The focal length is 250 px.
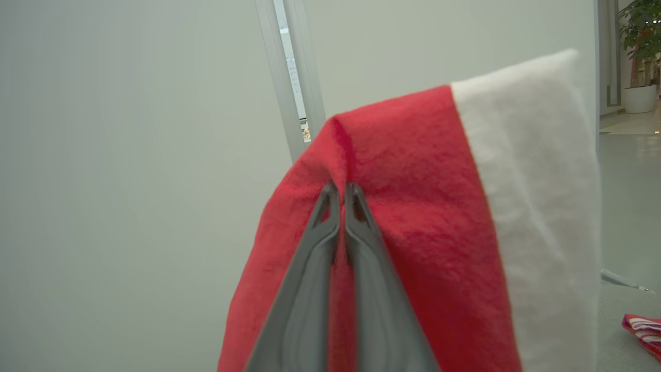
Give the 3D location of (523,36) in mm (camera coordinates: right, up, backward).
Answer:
(420, 306, -523)

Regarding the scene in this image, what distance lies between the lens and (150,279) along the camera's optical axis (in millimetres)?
428

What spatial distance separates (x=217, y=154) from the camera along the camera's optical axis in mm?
438

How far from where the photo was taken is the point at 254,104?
1.457 feet

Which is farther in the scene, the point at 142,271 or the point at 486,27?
the point at 486,27

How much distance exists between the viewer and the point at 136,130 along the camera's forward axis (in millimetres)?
394

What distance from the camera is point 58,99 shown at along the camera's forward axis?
355 millimetres

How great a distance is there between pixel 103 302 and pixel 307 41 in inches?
22.37

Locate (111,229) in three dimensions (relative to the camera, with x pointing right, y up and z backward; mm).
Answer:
(-356, -84, -400)

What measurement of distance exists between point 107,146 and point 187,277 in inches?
10.05

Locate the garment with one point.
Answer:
(413, 206)

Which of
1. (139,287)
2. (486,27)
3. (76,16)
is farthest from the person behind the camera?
(486,27)

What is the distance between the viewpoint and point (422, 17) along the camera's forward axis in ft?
1.523

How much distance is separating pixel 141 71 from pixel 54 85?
4.80 inches

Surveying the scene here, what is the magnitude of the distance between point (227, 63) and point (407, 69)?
0.326 metres

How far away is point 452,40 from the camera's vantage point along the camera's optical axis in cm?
48.8

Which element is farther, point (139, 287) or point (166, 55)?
point (139, 287)

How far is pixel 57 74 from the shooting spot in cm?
35.1
